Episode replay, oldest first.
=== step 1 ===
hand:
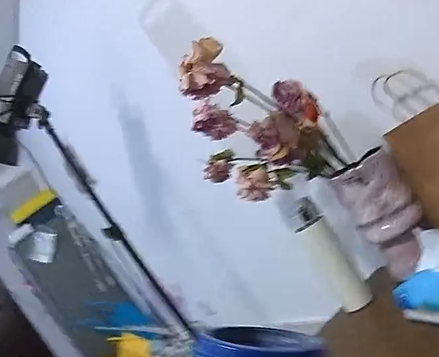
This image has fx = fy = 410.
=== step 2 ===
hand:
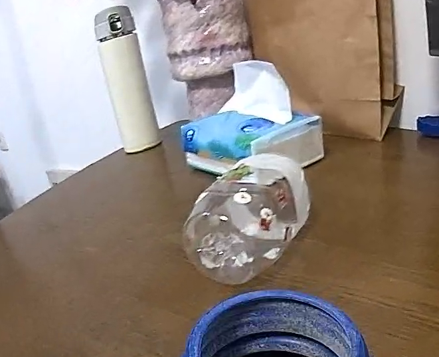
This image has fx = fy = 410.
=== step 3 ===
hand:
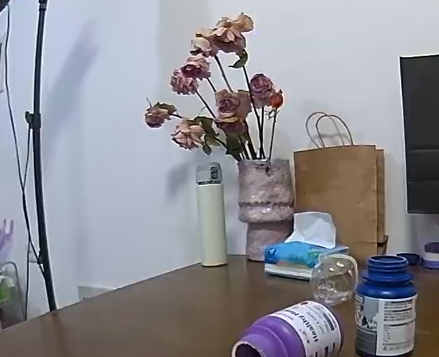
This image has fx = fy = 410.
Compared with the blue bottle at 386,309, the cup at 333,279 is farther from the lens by 0.2 meters.
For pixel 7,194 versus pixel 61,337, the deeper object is pixel 7,194.
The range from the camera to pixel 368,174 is 0.8 meters.
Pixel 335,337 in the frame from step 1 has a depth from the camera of 0.7 meters.
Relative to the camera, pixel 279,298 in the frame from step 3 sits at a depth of 0.6 meters.
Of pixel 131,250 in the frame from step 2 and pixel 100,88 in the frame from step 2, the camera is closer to pixel 131,250 in the frame from step 2.
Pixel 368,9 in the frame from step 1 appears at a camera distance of 0.6 meters.
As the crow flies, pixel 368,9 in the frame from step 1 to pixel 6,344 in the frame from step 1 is 4.4 meters.
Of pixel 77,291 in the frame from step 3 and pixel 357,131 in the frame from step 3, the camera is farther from pixel 77,291 in the frame from step 3.
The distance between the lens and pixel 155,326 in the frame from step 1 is 2.3 meters.
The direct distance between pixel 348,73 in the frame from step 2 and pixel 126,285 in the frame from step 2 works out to 0.4 meters.
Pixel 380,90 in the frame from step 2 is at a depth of 0.5 meters.
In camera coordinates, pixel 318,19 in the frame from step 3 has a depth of 1.0 meters.
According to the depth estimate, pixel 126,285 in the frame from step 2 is 0.3 meters from the camera.
